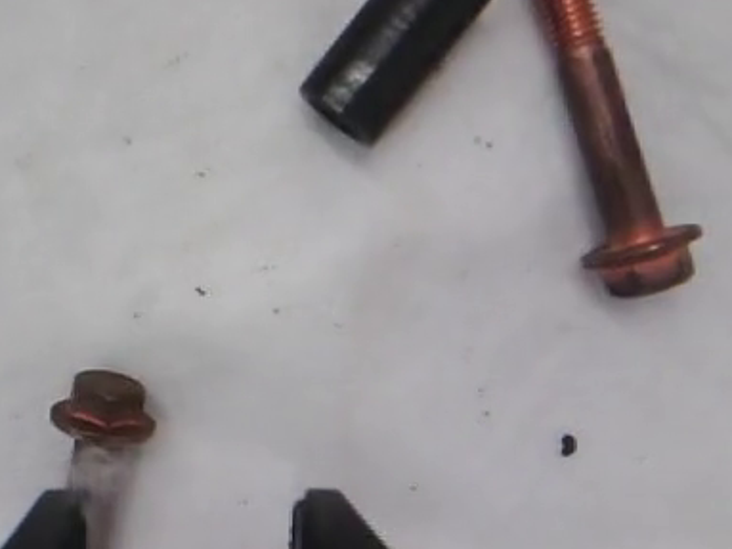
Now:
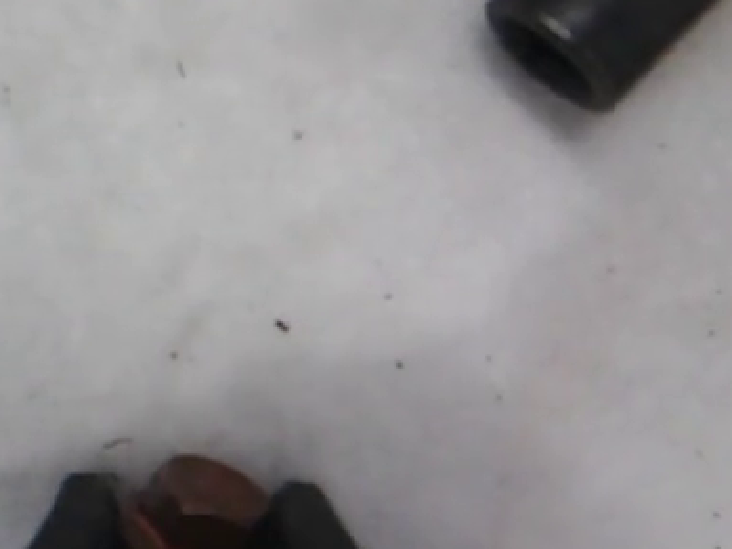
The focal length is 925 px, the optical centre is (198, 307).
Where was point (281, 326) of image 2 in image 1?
[201, 292]
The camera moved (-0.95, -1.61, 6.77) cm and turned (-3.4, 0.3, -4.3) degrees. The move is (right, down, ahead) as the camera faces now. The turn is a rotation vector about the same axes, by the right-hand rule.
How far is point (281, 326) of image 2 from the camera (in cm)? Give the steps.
Same point in image 1: (201, 292)
Lens distortion: small
With the camera's turn undone = (201, 292) rotated by (3.4, -0.3, 4.3) degrees = (199, 237)
Shift in y = 237 - 326 = -89 px
Pixels from centre = 237 - 307 = -70 px
Depth = (focal length * move down - pixels from centre * move ahead) / shift = (925 * (-1.61) - (-70) * 6.77) / (-89) = (-1489.25 - (-473.9)) / (-89) = -1015.35 / (-89) = 11.4 cm
